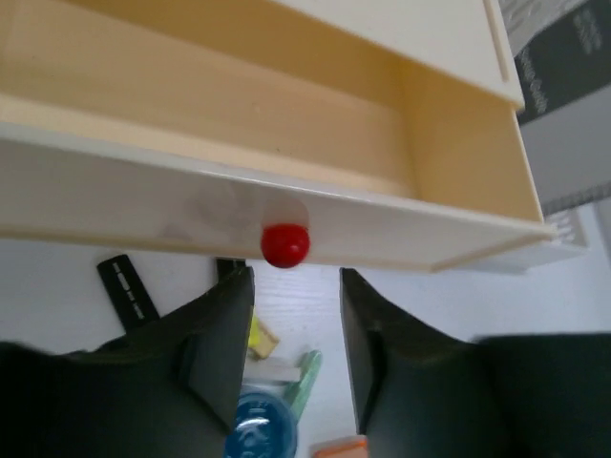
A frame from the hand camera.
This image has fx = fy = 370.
Compute the distance along the gripper's forward axis from the finger tips to the drawer at (179, 124).
6.7 cm.
What is the current distance between the fingertips and the red knob?
1.9 cm.
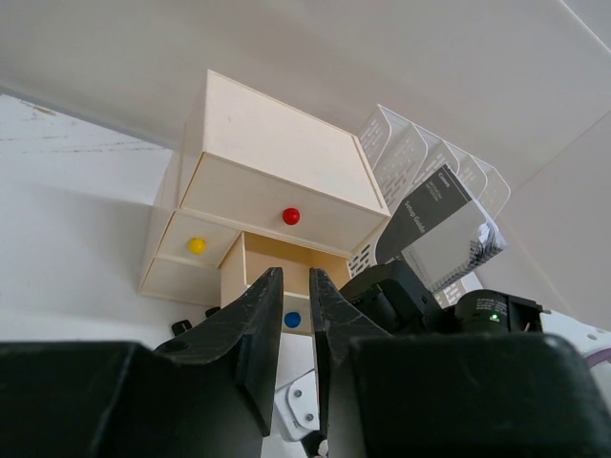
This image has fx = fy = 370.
Compute the distance along the gripper's forward axis from the finger tips to the yellow knob at (196, 245).
17.1 cm.
What is the current distance between the fingertips and the red knob at (291, 215)?
25.7 cm.
